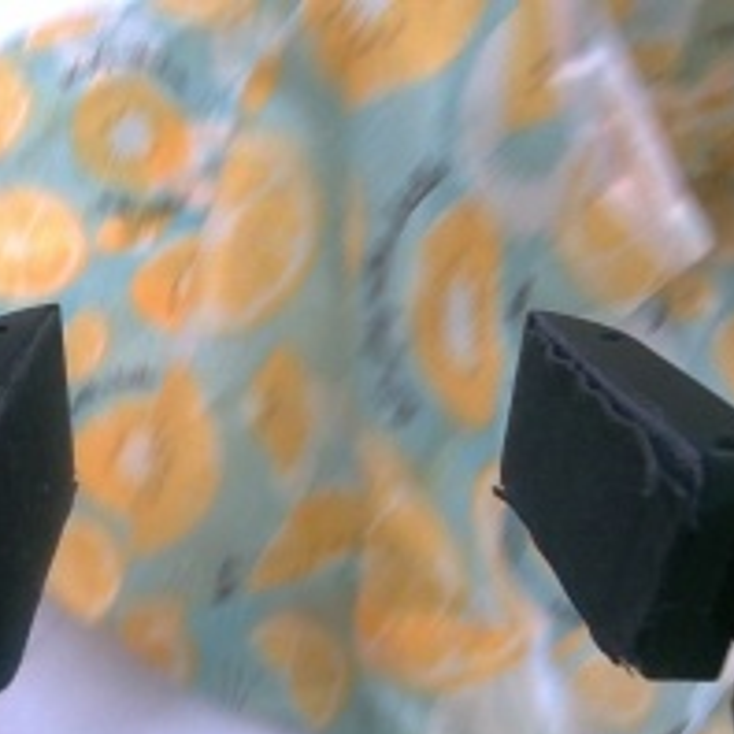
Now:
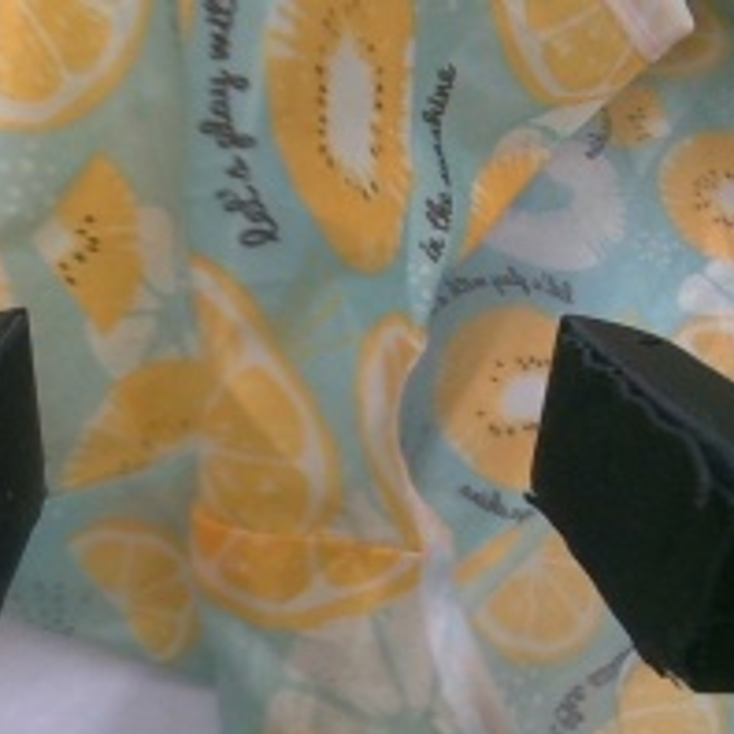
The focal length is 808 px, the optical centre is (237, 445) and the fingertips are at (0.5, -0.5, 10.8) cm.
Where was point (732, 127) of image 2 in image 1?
out of view
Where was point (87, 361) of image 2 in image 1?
[271, 493]
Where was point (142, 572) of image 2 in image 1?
[304, 656]
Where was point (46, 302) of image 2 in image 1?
[243, 451]
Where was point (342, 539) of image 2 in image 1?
[468, 625]
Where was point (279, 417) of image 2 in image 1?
[418, 537]
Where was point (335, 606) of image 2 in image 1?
[465, 672]
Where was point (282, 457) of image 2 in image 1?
[420, 567]
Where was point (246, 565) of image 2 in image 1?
[396, 646]
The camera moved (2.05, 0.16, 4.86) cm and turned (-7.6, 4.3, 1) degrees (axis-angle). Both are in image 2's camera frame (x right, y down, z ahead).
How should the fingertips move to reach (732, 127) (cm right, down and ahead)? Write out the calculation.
In image 1: out of view, so can't triangulate
Depth by eye ≈ 21.6 cm
Right of the camera ≈ 13.4 cm
Down from the camera ≈ -8.6 cm
From the fingertips = (right, down, depth) − fingertips = (13.4, -8.6, 21.6) − (0.5, -0.5, 10.8) = (12.9, -8.1, 10.8) cm
Between the fingers? no
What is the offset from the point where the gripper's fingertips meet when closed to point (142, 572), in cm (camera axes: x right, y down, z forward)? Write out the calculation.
In image 1: (304, 656)
Lens distortion: small
Corrected for the turn = (304, 656) rotated by (7.6, -4.3, -1) degrees = (245, 544)
Shift in x = 245 − 142 = 103 px
Pixels from centre = 245 − 237 = 8 px
Depth = (focal length × move right − pixels from centre × move ahead) ÷ shift = (808 × 2.05 − 8 × 4.86) ÷ 103 = (1656.4 − 38.88) ÷ 103 = 1617.52 ÷ 103 = 15.7 cm
Right of the camera = (x − centre x) × depth ÷ focal length = (142 − 237) × 15.7 ÷ 808 = -1.8 cm
Down from the camera = (y − centre y) × depth ÷ focal length = (572 − 445) × 15.7 ÷ 808 = 2.5 cm
From the fingertips = (right, down, depth) − fingertips = (-1.8, 2.5, 15.7) − (0.5, -0.5, 10.8) = (-2.3, 3.0, 4.9) cm
Between the fingers? no
